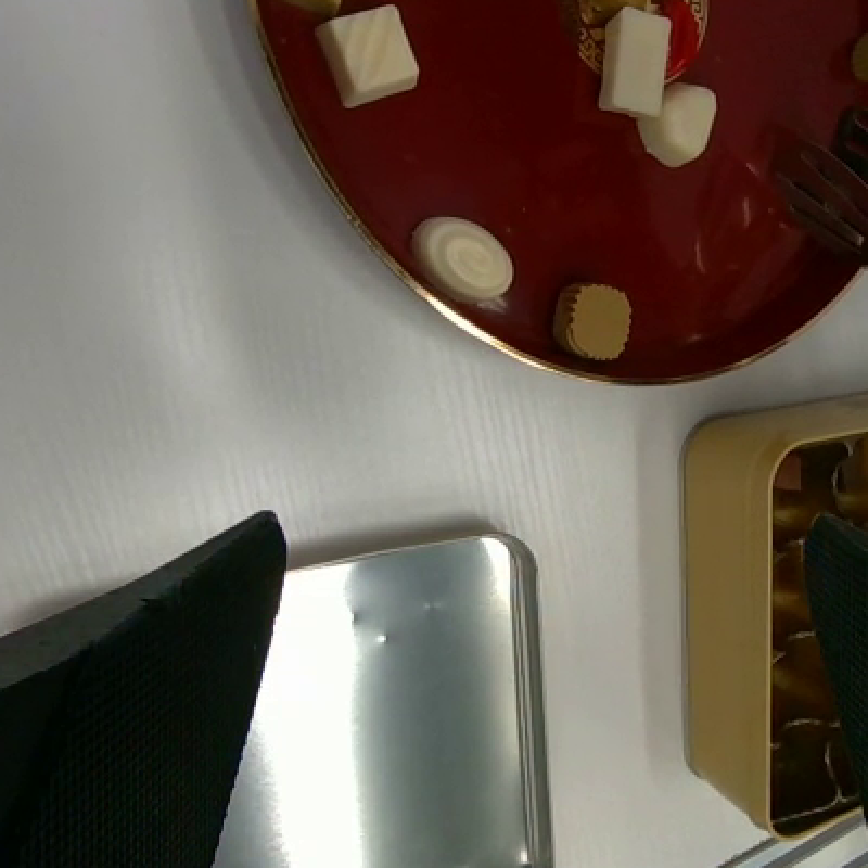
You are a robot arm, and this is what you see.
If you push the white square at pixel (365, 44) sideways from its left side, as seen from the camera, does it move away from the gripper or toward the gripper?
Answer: Toward the gripper
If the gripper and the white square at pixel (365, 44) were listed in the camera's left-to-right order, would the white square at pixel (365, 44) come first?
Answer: Yes
